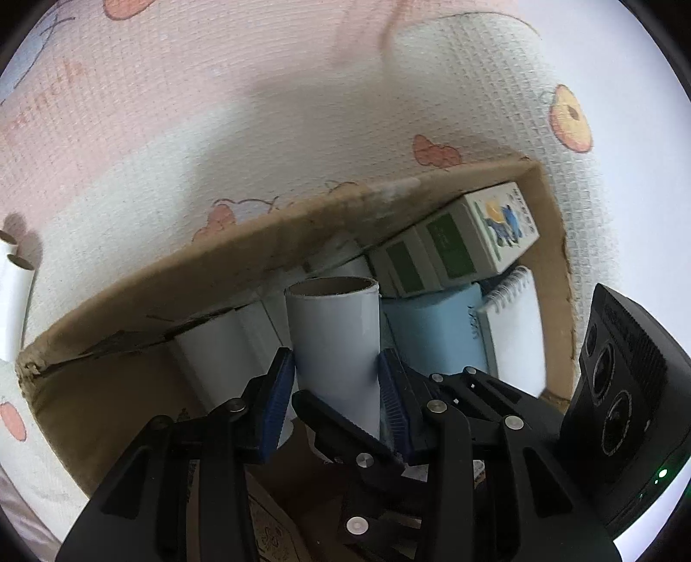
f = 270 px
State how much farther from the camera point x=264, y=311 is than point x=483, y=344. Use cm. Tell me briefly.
About 5.2 cm.
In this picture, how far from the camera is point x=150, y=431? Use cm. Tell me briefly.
Point x=150, y=431 sits about 6.2 cm away.
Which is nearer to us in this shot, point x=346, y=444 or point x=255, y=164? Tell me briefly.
The closer one is point x=346, y=444.
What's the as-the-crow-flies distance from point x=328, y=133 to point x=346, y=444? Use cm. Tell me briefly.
Approximately 28.1 cm.
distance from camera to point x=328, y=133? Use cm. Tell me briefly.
It's about 25.4 cm away.
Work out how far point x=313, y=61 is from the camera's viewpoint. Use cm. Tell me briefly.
Looks like 21.1 cm.
